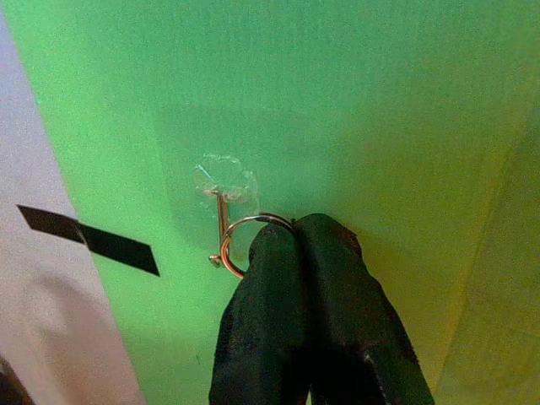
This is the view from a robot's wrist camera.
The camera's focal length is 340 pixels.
Say the depth of the hook at (x=221, y=231). Give it in mm.
Answer: roughly 116 millimeters
Say the depth of point (x=128, y=48). Give it in mm.
Answer: roughly 101 millimeters
Say the depth of point (x=207, y=53). Give it in mm.
Answer: roughly 90 millimeters
Say the depth of point (x=463, y=94). Give it in mm.
Answer: roughly 72 millimeters
Say the depth of point (x=13, y=370). Give it in mm.
Answer: roughly 448 millimeters
Say the depth of point (x=313, y=126). Give it in mm.
Answer: roughly 86 millimeters
If I'm looking through this camera, how far away is point (x=106, y=81) (mm)?
Answer: roughly 112 millimeters
